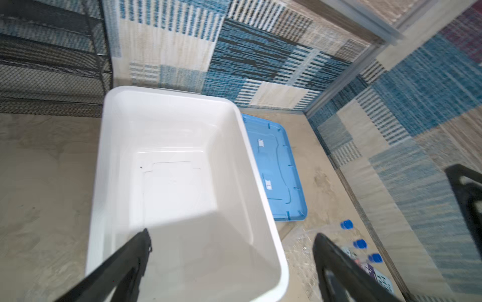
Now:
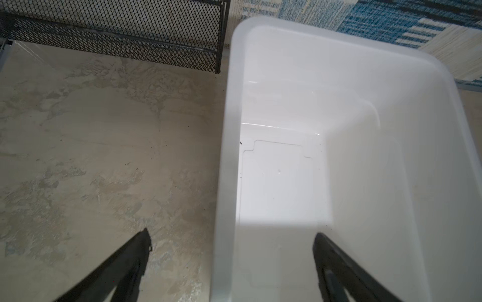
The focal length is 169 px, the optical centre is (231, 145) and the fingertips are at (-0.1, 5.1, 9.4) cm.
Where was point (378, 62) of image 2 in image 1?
[202, 104]
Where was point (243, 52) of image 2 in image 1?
[112, 107]
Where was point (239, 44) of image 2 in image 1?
[110, 103]
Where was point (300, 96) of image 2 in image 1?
[171, 127]
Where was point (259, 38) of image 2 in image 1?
[126, 98]
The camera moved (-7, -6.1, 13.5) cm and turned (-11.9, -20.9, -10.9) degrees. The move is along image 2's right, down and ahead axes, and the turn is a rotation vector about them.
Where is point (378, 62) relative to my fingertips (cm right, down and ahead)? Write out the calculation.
In image 1: (202, 104)
Lens distortion: small
Corrected for the turn = (202, 104) rotated by (11.9, 20.9, 10.9) degrees = (277, 64)
Parallax in x = 277 - 378 = -101 px
Pixels from centre = 277 - 231 = 46 px
Depth = (focal length * move right - pixels from centre * move ahead) / parallax = (169 * (-7) - 46 * 13.5) / (-101) = (-1183 - 621) / (-101) = -1804 / (-101) = 17.9 cm
Right of the camera ~ 15.6 cm
Down from the camera ~ -8.2 cm
Offset = (right, down, depth) - fingertips = (15.6, -8.2, 17.9) - (-0.1, 5.1, 9.4) = (15.7, -13.3, 8.5) cm
Is that point where the fingertips would close? no
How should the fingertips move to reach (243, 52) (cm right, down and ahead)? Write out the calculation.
In image 1: (112, 107)
Lens distortion: small
Corrected for the turn = (112, 107) rotated by (11.9, 20.9, 10.9) degrees = (194, 62)
Parallax in x = 194 - 243 = -49 px
Pixels from centre = 194 - 231 = -37 px
Depth = (focal length * move right - pixels from centre * move ahead) / parallax = (169 * (-7) - (-37) * 13.5) / (-49) = (-1183 - (-499.5)) / (-49) = -683.5 / (-49) = 13.9 cm
Right of the camera ~ 1.0 cm
Down from the camera ~ -7.1 cm
Offset = (right, down, depth) - fingertips = (1.0, -7.1, 13.9) - (-0.1, 5.1, 9.4) = (1.1, -12.2, 4.5) cm
Is that point where the fingertips would close? no
